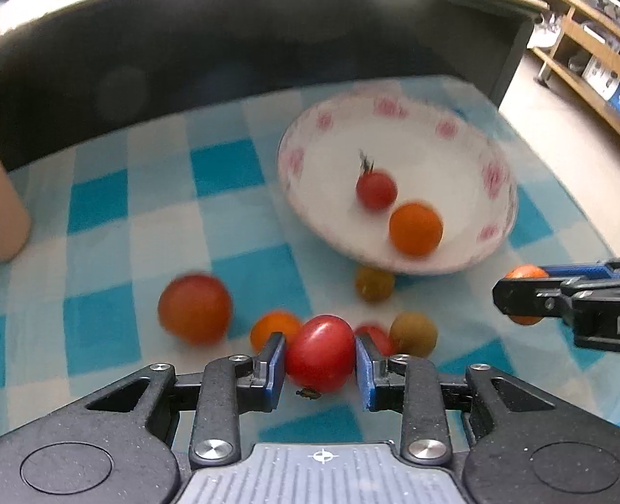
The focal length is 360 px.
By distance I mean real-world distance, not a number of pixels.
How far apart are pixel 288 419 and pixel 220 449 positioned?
13.8 centimetres

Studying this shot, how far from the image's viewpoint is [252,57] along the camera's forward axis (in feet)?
0.956

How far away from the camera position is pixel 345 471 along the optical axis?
5.6 cm

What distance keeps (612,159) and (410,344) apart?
122.8 cm

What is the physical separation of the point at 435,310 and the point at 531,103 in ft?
3.767

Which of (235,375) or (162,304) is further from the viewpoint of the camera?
(162,304)

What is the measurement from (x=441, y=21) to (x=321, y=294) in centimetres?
30.8

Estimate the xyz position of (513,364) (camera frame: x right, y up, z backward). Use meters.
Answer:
(0.139, -0.076, -0.210)

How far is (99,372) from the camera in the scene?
191mm

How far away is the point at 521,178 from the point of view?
0.306m

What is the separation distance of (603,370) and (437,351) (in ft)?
0.499

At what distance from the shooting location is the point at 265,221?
26.2 cm

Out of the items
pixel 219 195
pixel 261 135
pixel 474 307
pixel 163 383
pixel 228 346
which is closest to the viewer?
pixel 163 383

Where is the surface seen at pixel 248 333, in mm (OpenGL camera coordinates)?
(-38, -50, -216)

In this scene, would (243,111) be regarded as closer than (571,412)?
No

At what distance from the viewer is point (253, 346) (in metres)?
0.192

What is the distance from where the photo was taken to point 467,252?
0.231 meters

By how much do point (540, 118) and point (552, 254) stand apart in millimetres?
967

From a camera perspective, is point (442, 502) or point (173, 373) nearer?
point (442, 502)

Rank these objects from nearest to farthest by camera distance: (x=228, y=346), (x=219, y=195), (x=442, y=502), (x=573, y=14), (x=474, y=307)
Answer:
(x=442, y=502) → (x=228, y=346) → (x=474, y=307) → (x=219, y=195) → (x=573, y=14)

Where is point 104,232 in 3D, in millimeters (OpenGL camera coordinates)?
(-158, 16, -247)

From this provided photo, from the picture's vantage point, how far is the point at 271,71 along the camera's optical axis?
0.310 m

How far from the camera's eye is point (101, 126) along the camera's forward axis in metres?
0.289
